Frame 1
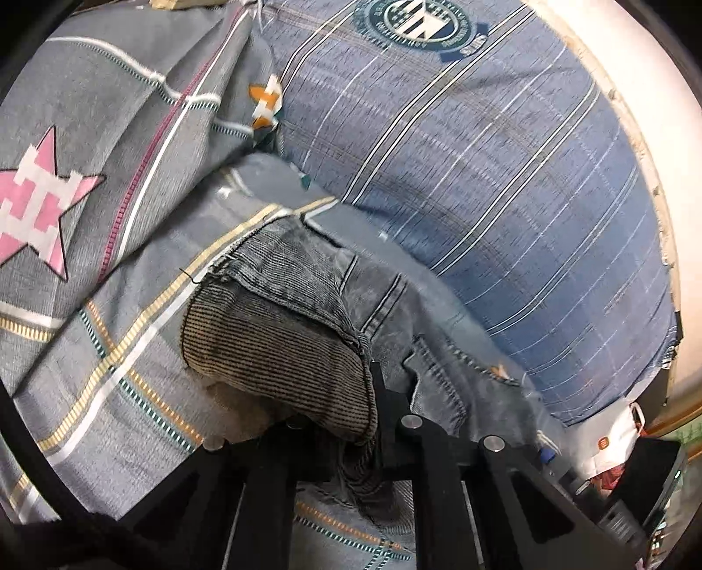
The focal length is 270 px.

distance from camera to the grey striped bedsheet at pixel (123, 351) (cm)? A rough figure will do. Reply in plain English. Roughly 13 cm from the viewpoint.
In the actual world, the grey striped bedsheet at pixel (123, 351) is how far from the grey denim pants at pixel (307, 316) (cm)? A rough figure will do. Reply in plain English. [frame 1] Around 14 cm.
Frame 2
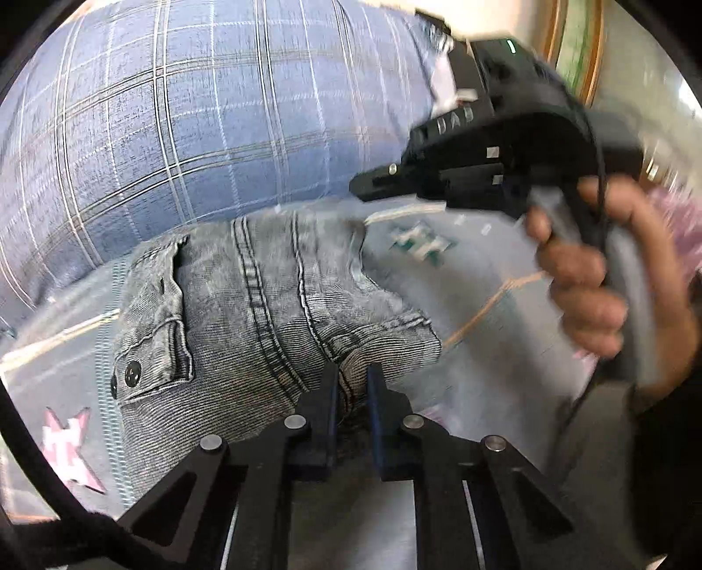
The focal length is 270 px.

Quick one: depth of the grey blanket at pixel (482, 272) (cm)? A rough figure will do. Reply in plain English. Its depth is about 31 cm.
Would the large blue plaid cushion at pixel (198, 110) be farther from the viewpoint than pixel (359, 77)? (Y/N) N
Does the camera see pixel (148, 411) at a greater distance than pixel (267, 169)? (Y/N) N
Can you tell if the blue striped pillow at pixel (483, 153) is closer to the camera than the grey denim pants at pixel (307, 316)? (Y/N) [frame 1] N
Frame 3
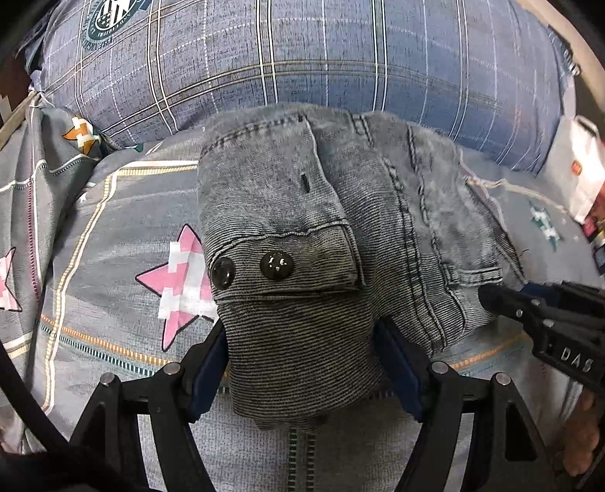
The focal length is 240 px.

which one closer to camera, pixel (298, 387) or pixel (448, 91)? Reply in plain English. Pixel (298, 387) is closer.
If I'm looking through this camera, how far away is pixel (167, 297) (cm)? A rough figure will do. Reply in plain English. That's 14 cm.
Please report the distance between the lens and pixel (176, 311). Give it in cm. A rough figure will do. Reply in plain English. 14 cm, roughly.
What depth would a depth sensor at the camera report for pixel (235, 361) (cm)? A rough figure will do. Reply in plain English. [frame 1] 8 cm from the camera.
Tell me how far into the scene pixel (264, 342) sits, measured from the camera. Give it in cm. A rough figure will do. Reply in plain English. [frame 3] 9 cm from the camera.
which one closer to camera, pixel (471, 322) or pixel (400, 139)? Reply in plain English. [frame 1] Pretty sure it's pixel (400, 139).
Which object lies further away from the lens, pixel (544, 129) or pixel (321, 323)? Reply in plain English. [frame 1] It would be pixel (544, 129).
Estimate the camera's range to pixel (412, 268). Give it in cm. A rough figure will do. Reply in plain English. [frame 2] It's roughly 30 cm from the lens.
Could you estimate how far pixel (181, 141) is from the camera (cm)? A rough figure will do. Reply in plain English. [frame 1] I'd estimate 16 cm.
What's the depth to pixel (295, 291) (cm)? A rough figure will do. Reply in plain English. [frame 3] About 10 cm from the camera.
